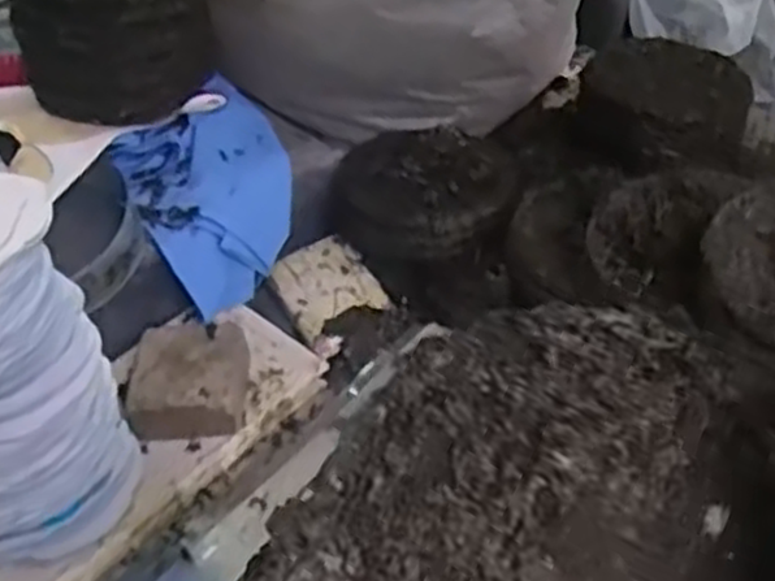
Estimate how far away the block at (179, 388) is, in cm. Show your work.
Endpoints: (127, 383), (249, 383)
Actual span ≈ 11.5 cm
Span in pixels = 249 - 127 = 122 px
Focal length ≈ 940 px
Depth = focal length * actual span / span in pixels = 940 * 11.5 / 122 = 88.6 cm
